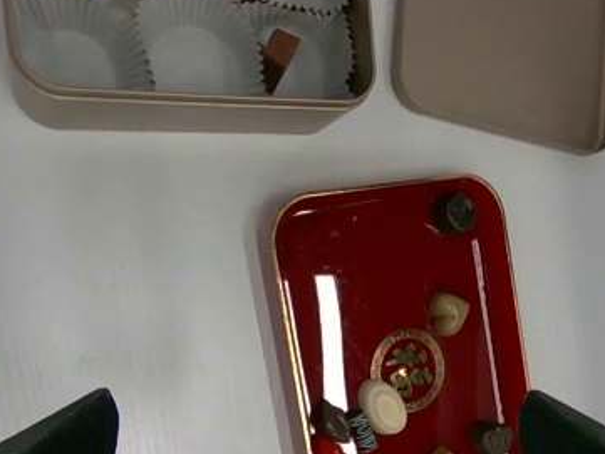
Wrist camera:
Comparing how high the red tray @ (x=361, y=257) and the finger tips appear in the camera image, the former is higher.
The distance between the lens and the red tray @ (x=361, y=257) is 420 mm.
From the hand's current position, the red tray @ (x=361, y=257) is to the right.
